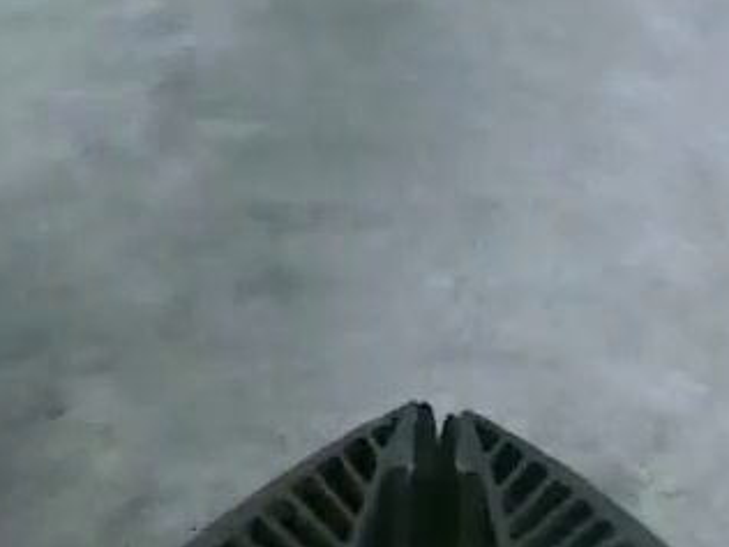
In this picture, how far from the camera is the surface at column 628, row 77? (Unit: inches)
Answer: ~14.0 in
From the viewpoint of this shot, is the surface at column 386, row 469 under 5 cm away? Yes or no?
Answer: No
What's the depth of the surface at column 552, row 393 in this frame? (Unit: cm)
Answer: ~33.1 cm
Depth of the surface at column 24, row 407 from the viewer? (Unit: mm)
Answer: ~308 mm
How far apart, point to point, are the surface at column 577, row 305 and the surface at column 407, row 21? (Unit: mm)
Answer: ~109 mm
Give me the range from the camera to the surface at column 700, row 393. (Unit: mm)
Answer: ~338 mm
